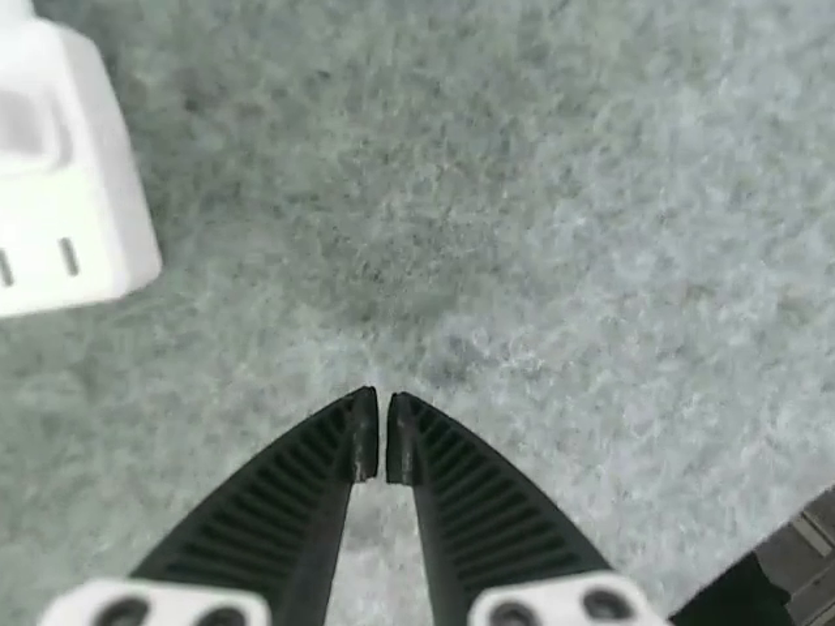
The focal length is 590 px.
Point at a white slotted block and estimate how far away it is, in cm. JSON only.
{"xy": [59, 194], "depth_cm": 12.2}
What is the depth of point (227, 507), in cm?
9.2
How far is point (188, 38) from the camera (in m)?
0.131
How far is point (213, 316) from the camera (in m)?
0.150
